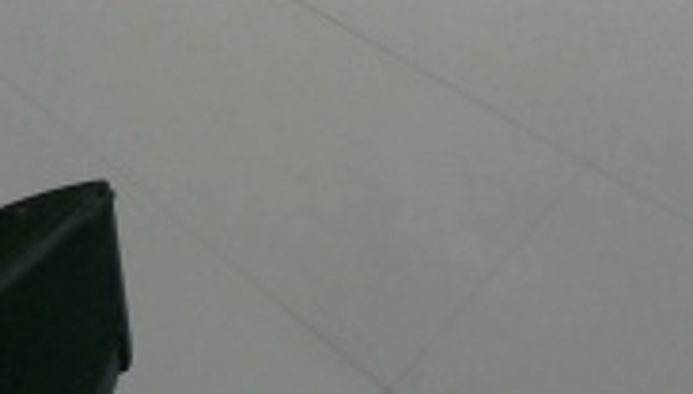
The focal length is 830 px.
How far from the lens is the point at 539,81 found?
10.56 inches

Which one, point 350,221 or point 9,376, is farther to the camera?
point 350,221

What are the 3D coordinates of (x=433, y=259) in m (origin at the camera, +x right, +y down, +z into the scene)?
(0.026, 0.018, 0.240)

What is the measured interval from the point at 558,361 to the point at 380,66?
0.401 feet

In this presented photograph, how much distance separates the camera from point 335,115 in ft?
0.91

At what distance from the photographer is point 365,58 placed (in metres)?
0.29

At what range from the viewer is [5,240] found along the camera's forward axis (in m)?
0.08

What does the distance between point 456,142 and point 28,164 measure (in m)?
0.14

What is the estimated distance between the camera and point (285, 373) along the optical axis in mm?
230

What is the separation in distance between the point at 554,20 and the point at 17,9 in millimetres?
210

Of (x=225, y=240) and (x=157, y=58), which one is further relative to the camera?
(x=157, y=58)

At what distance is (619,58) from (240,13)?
0.14 meters

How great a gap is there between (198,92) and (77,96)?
4.5 centimetres

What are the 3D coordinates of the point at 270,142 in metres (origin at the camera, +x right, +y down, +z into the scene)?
(-0.024, -0.018, 0.275)

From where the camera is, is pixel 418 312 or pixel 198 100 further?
pixel 198 100

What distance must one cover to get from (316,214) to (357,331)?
0.138 ft

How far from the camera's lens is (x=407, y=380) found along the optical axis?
221 mm

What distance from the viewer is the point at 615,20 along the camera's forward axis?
0.28 meters

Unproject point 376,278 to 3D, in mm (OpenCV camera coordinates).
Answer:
(9, 23, 240)

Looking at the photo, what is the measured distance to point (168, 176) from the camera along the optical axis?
0.28 m

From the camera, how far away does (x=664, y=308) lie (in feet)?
0.71

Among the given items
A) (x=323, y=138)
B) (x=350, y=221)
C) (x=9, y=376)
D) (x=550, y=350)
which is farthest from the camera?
(x=323, y=138)

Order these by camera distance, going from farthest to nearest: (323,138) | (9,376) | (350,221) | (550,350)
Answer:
(323,138), (350,221), (550,350), (9,376)
